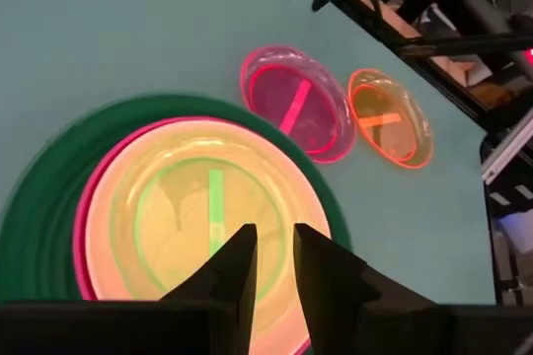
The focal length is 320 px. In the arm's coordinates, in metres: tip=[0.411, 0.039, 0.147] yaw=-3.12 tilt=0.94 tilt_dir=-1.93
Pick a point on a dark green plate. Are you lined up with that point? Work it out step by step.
Dark green plate: at (34, 246)
Spot straight below the gripper: (163, 296)
Gap right in the image ≈ -0.083 m
Gap up in the image ≈ 0.016 m
Image right, in the arm's axes = (cos(yaw), sin(yaw)) = (cos(-3.12), sin(-3.12)) = (-1.000, -0.022)
Image up, in the arm's axes = (-sin(yaw), cos(yaw)) = (0.022, -1.000)
Move = gap right × image right + gap up × image up = -0.083 × (-1.000, -0.022) + 0.016 × (0.022, -1.000) = (0.083, -0.014) m
Goal = tip + move = (0.411, 0.039) + (0.083, -0.014) = (0.494, 0.025) m
Length of the move = √(0.083² + (-0.014)²) = 0.084 m
Lined up (within 0.02 m)? 0.084 ≥ 0.02, so no
